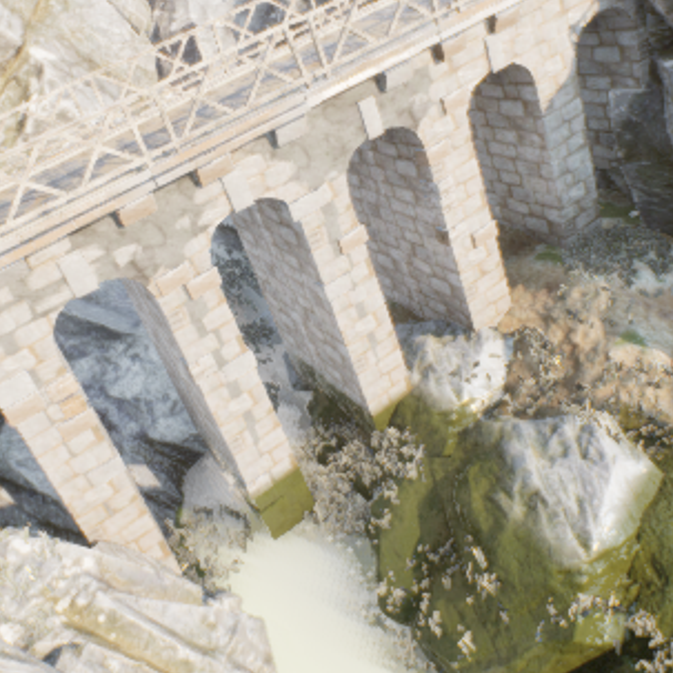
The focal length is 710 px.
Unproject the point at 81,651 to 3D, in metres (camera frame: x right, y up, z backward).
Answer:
(-3.77, -4.49, -10.68)

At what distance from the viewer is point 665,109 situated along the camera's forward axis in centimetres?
1562

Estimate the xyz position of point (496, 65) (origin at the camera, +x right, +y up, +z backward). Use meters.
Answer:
(3.13, 5.46, -14.00)

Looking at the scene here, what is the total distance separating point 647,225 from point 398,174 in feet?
19.9

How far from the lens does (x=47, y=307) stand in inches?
435

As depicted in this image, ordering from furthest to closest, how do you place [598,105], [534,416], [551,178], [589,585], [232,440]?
[598,105], [551,178], [534,416], [232,440], [589,585]

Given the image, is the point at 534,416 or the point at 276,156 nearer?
the point at 276,156

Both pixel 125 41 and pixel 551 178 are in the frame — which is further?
pixel 125 41

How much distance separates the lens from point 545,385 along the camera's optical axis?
1505cm

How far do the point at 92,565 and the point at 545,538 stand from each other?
7.31m

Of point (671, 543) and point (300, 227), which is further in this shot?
point (300, 227)

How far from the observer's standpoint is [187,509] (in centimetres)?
1662

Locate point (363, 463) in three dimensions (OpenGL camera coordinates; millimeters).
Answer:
(455, -2534, -15687)

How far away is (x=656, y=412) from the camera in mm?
13644

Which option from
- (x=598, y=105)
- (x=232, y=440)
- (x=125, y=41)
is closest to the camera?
(x=232, y=440)

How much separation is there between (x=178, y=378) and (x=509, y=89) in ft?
31.5

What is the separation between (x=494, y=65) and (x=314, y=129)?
13.7ft

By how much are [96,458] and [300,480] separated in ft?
14.6

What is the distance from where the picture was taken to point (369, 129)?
12989 mm

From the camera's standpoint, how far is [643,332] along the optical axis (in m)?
14.9

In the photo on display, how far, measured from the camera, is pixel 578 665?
1162 cm

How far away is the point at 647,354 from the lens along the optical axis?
14.4m

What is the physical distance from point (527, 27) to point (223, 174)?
7.18 metres
